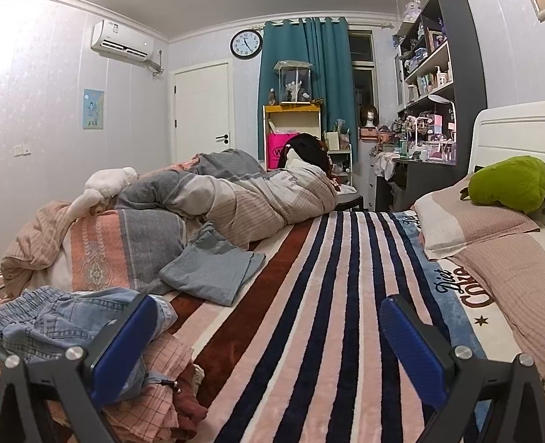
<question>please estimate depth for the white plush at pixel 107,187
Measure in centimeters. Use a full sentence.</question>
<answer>Seen from the camera, the white plush at pixel 107,187 lies at a depth of 66 cm.</answer>
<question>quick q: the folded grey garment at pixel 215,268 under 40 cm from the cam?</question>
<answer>No.</answer>
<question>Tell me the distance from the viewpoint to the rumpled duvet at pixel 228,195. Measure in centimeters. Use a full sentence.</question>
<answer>Seen from the camera, the rumpled duvet at pixel 228,195 lies at a depth of 85 cm.</answer>
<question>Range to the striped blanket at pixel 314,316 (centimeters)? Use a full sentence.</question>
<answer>The striped blanket at pixel 314,316 lies at roughly 55 cm from the camera.</answer>
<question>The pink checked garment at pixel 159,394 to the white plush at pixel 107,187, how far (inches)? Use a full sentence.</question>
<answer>Taking depth into account, the pink checked garment at pixel 159,394 and the white plush at pixel 107,187 are 25 in apart.</answer>
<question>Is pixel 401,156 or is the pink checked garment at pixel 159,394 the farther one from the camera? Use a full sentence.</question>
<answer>Between pixel 401,156 and the pink checked garment at pixel 159,394, the one lying at greater depth is pixel 401,156.</answer>
